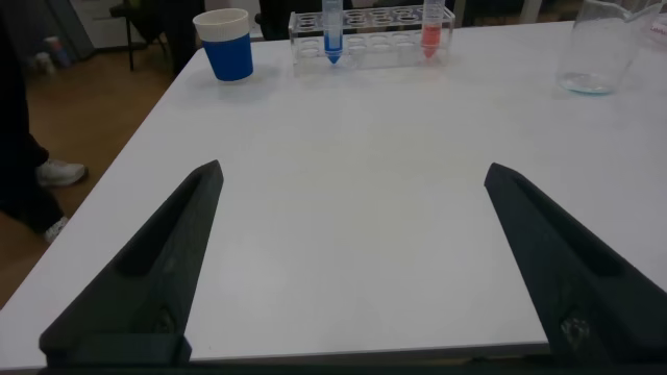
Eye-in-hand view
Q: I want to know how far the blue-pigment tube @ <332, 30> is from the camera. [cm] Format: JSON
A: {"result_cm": 47.9}
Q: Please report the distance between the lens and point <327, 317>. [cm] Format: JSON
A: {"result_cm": 22.8}
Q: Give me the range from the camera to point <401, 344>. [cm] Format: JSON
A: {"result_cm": 21.1}
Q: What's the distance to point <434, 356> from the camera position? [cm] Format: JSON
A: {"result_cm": 21.1}
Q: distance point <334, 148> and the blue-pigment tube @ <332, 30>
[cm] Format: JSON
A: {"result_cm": 21.0}
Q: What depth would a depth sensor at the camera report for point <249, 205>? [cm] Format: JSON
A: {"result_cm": 31.4}
